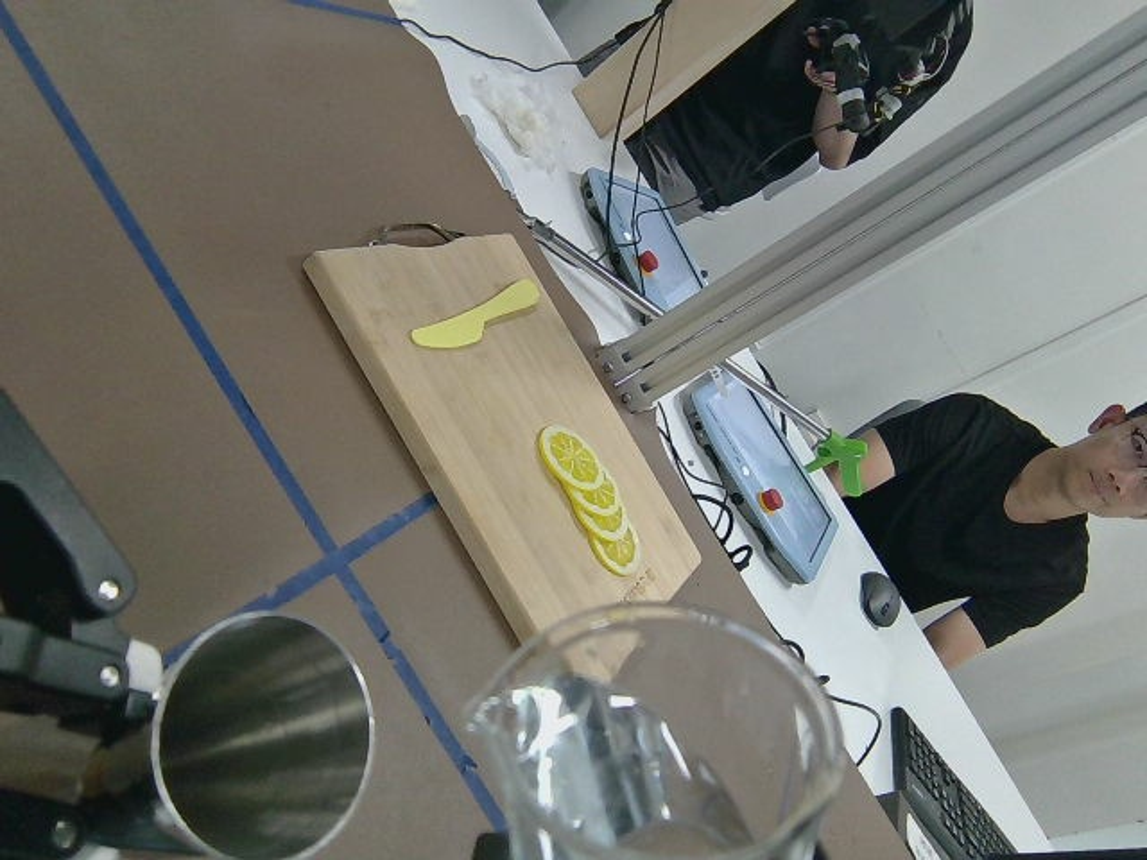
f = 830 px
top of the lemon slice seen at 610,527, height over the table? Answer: Its top is 2.6 cm up.
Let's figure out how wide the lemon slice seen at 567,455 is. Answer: Close to 5.9 cm.
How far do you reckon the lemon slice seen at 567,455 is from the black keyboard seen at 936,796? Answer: About 85.6 cm.
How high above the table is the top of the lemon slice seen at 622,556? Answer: It reaches 2.2 cm.
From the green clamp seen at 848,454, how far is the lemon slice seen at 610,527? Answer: About 75.6 cm.
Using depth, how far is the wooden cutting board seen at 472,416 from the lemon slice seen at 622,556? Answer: I get 15.7 cm.
